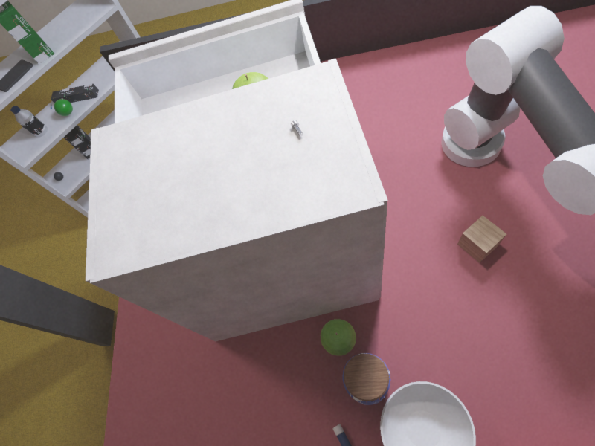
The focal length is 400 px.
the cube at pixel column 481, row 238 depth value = 28.7 in
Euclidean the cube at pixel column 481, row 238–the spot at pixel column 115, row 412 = 29.9 in
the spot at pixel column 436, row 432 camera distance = 25.7 in
